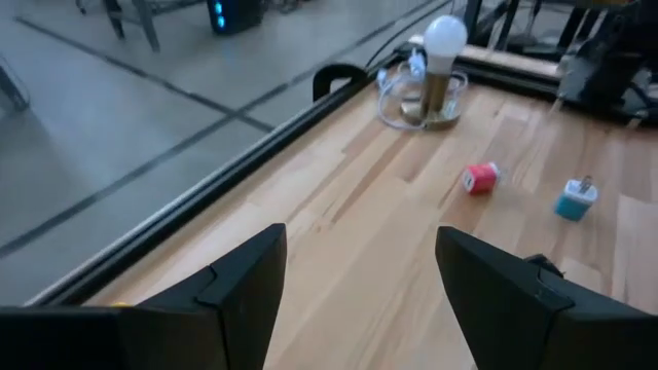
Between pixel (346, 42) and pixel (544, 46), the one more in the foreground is pixel (544, 46).
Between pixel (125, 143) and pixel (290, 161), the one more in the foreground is pixel (290, 161).
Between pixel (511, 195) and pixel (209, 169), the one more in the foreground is pixel (511, 195).
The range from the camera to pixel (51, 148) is 1.77 meters.
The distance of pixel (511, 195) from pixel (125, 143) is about 1.94 meters.
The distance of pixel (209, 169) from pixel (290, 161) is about 1.28 meters.
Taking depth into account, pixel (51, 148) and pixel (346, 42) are 2.18 meters apart.
